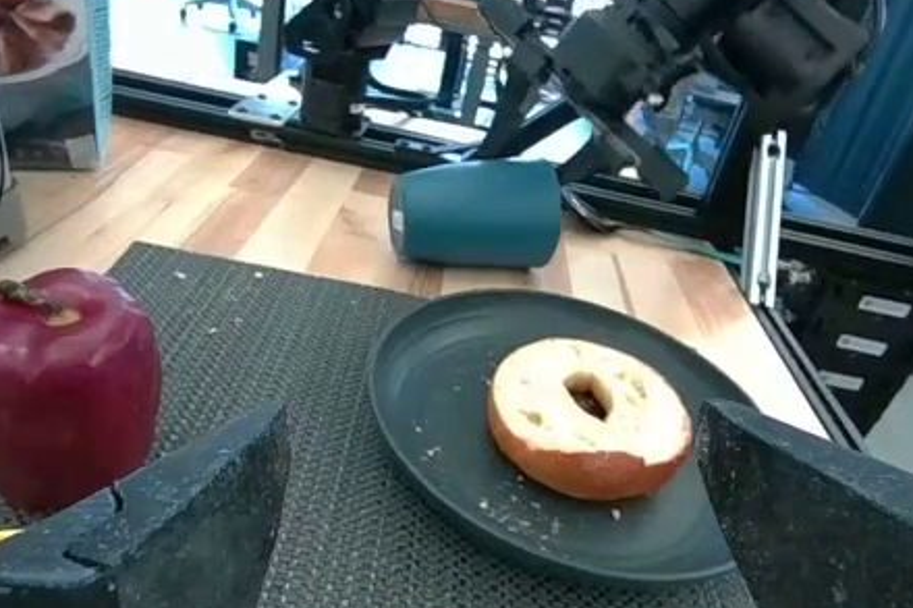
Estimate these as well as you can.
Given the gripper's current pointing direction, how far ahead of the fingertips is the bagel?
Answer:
About 18.2 centimetres.
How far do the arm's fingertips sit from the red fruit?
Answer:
About 15.5 centimetres.
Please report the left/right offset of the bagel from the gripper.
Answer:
Right: 7.9 centimetres.
